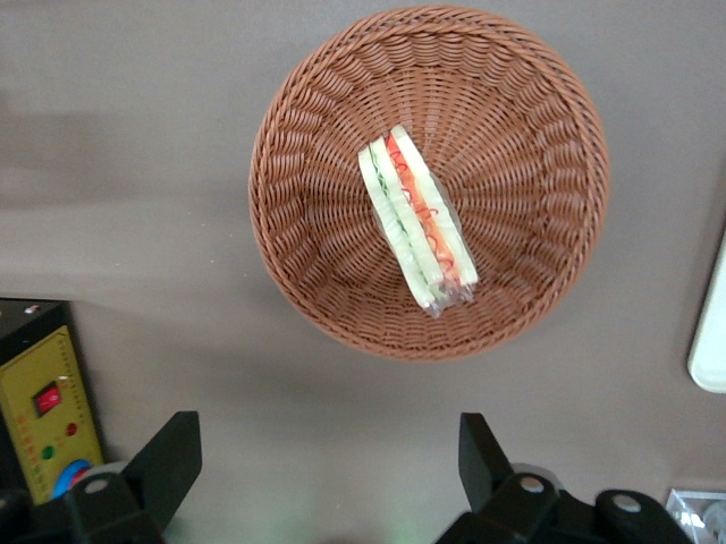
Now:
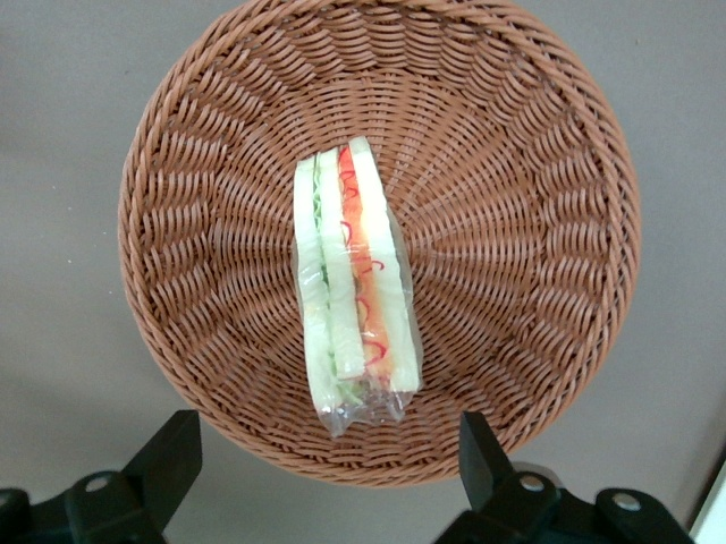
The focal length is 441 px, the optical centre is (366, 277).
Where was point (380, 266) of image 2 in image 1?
[435, 212]
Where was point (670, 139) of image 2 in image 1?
[623, 60]
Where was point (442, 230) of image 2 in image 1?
[468, 173]
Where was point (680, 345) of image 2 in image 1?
[661, 209]
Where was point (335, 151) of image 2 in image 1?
[381, 140]
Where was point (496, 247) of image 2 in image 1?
[508, 174]
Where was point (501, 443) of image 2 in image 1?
[540, 307]
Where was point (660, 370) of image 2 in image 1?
[650, 231]
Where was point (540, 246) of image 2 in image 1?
[540, 165]
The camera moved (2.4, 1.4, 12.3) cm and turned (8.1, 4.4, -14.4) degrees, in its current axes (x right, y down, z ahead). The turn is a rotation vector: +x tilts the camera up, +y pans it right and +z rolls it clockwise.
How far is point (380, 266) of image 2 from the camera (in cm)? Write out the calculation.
Match in image 1: (435, 212)
Lens distortion: small
With the camera's turn undone = (435, 212) rotated by (-8.1, -4.4, 14.4) degrees = (407, 289)
Disparity in x = 407 - 380 = 27 px
Pixels from centre = 407 - 366 = 41 px
Depth = (focal length × move right - pixels from centre × move ahead) / disparity = (441 × 2.4 - 41 × 12.3) / 27 = (1058.4 - 504.3) / 27 = 554.1 / 27 = 20.5 cm
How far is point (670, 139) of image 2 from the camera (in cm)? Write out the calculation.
Match in image 1: (623, 60)
Lens distortion: small
With the camera's turn undone = (623, 60) rotated by (-8.1, -4.4, 14.4) degrees = (603, 199)
Disparity in x = 603 - 670 = -67 px
Pixels from centre = 603 - 366 = 237 px
Depth = (focal length × move right - pixels from centre × move ahead) / disparity = (441 × 2.4 - 237 × 12.3) / (-67) = (1058.4 - 2915.1) / (-67) = -1856.7 / (-67) = 27.7 cm
